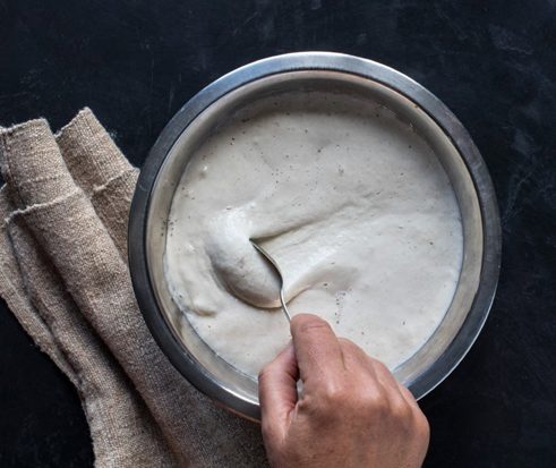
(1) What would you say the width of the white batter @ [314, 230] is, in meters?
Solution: Roughly 0.193 m.
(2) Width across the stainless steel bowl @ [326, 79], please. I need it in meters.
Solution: Roughly 0.237 m.
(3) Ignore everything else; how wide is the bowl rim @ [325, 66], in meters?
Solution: Roughly 0.236 m.
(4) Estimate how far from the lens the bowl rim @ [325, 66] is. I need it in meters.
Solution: Roughly 0.784 m.
